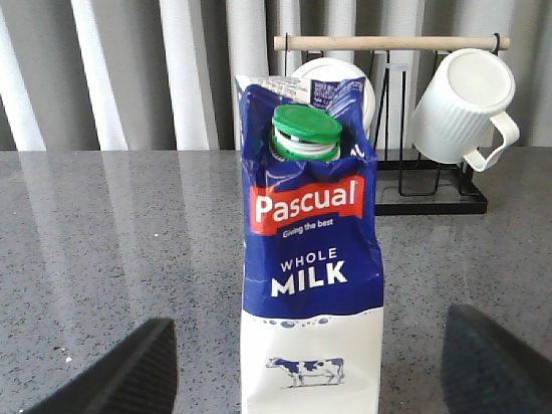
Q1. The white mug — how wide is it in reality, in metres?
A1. About 0.098 meters.

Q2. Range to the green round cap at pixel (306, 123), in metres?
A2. About 0.207 meters.

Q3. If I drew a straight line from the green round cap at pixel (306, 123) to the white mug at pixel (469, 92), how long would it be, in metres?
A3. About 0.311 meters.

